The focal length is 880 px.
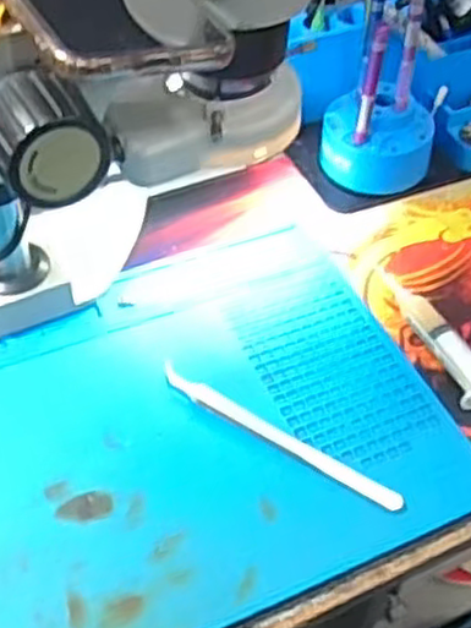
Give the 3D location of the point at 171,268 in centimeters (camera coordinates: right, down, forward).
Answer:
(-4.0, -2.8, 55.6)

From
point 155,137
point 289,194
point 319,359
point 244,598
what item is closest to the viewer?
point 244,598

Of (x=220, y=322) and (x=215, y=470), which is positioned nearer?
(x=215, y=470)

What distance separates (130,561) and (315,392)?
14.1 centimetres

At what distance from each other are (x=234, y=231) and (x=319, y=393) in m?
0.138

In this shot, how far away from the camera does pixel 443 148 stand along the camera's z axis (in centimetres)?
61.4

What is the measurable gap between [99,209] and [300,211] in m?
0.134

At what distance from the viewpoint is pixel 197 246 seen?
0.570 metres

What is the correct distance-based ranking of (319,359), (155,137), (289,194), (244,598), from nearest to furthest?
(244,598) → (155,137) → (319,359) → (289,194)

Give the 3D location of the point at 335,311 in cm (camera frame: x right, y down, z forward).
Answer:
(6.1, -0.1, 53.9)

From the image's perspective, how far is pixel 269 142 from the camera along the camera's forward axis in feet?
1.602

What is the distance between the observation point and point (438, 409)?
1.607 feet

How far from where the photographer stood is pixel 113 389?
48.9cm

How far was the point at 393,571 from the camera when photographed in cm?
43.7

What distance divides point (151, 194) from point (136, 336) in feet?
0.409

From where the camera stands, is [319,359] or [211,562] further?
[319,359]

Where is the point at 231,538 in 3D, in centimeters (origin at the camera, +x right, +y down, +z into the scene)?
(-0.2, 11.2, 43.8)

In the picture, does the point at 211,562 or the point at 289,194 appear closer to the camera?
the point at 211,562

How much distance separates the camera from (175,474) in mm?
459

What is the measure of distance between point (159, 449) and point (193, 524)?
1.83 inches

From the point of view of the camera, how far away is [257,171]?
0.622 metres

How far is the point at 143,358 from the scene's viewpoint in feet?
1.652

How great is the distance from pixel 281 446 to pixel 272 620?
9.2cm
